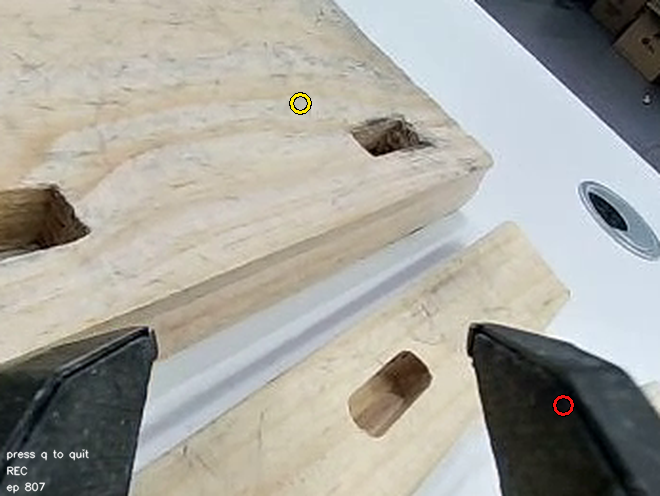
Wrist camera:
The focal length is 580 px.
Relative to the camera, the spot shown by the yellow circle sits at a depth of 18.3 centimetres.
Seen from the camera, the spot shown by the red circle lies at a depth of 6.7 centimetres.
